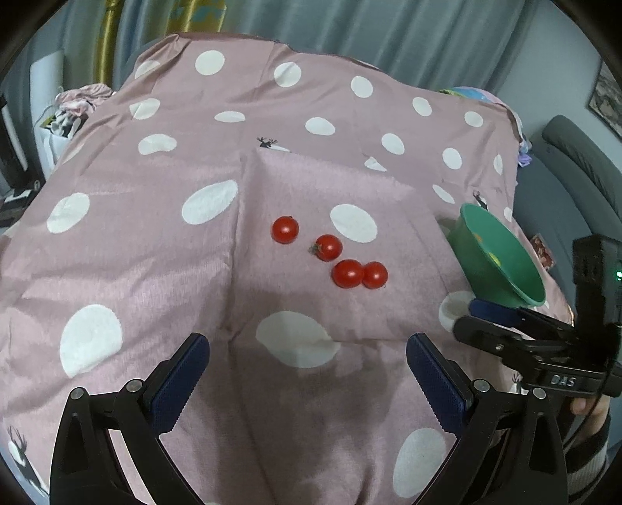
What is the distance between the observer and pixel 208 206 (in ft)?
0.758

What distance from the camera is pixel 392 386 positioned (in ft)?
0.526

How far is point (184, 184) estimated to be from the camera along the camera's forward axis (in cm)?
25.6

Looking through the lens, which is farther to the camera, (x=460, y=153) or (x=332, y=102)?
(x=460, y=153)

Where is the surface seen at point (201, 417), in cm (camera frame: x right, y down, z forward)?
(-6.7, 9.6, 11.7)

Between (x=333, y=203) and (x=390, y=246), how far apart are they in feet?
0.321

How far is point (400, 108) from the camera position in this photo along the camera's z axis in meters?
0.529

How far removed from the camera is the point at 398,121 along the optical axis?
21.08 inches

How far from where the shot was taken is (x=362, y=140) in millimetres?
502

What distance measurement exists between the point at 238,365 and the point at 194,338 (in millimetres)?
52

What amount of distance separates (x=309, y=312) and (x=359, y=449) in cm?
12.4

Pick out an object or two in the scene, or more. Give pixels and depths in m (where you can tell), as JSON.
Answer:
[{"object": "grey sofa", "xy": [575, 175]}, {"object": "bowl", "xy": [501, 268]}, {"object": "pink polka-dot cloth", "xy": [155, 241], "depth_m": 0.200}]

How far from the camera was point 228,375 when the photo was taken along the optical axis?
0.134 m

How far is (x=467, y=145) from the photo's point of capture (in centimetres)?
54.1

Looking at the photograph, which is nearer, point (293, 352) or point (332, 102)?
point (293, 352)

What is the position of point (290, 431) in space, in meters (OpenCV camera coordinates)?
(-0.012, 0.109, 0.129)

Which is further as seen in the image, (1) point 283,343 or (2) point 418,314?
(2) point 418,314

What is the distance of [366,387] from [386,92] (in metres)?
0.697
